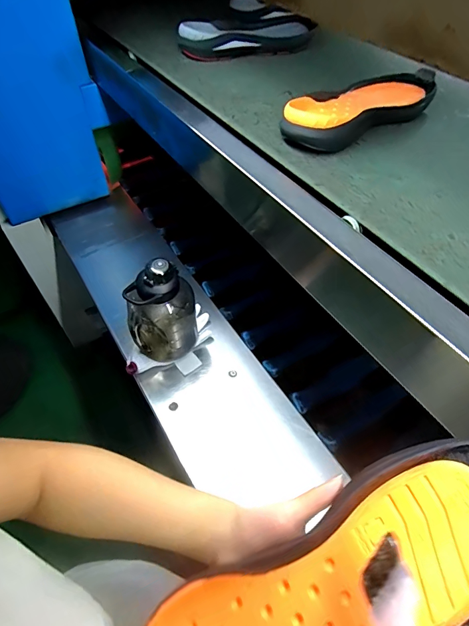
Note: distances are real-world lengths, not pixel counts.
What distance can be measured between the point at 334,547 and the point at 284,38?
846 millimetres

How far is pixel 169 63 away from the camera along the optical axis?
2.522ft

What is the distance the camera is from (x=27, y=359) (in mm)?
1568

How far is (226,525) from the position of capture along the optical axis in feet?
1.040

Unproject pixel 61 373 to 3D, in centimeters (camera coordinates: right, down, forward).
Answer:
(-75.1, 26.1, 162.7)

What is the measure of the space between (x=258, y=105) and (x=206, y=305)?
0.429 m

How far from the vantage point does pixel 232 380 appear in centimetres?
77.6

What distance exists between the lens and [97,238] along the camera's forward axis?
1.009m

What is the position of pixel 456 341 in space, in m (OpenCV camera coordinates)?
(0.193, 0.025, 0.326)

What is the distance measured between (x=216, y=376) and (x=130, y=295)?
0.251 meters

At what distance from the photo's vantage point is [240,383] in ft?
2.526

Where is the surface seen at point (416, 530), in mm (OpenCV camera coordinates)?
(134, 160, 277)

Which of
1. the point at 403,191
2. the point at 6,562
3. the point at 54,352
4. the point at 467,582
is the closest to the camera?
the point at 6,562

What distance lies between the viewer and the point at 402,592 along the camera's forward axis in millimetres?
230

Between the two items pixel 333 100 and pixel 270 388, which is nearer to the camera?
pixel 333 100

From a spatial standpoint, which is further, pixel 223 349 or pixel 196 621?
pixel 223 349

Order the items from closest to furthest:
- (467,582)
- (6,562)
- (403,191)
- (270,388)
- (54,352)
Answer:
1. (6,562)
2. (467,582)
3. (403,191)
4. (270,388)
5. (54,352)

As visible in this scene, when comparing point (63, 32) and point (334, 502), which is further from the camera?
point (63, 32)

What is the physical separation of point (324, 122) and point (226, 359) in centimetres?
48.3

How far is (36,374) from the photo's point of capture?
1.596 m

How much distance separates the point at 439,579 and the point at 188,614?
181mm

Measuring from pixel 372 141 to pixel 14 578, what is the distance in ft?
2.023

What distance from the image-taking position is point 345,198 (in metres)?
0.464
